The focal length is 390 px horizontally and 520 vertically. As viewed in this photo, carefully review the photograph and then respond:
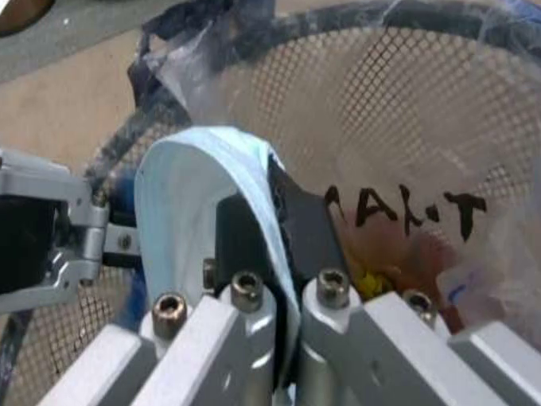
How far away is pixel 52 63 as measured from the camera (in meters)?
0.889

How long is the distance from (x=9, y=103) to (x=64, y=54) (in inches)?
5.98

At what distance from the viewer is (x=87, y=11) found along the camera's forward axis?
0.976 m

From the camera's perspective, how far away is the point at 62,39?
92.5 centimetres

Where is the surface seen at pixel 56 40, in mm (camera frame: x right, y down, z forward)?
(-545, -310, 924)

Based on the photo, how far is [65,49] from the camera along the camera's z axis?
90.0cm

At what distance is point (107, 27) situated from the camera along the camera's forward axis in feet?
3.051

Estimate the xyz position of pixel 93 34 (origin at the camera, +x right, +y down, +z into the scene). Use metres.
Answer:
(-0.443, -0.317, 0.920)

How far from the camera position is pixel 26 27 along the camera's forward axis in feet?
3.161

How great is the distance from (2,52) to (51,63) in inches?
6.11

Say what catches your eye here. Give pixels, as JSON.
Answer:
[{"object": "pale blue-white sheet", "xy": [190, 181]}]

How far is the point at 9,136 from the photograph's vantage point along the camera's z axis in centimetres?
76.4

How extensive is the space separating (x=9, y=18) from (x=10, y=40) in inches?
1.60

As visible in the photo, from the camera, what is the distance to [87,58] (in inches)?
34.67

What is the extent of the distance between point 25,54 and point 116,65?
0.270 metres
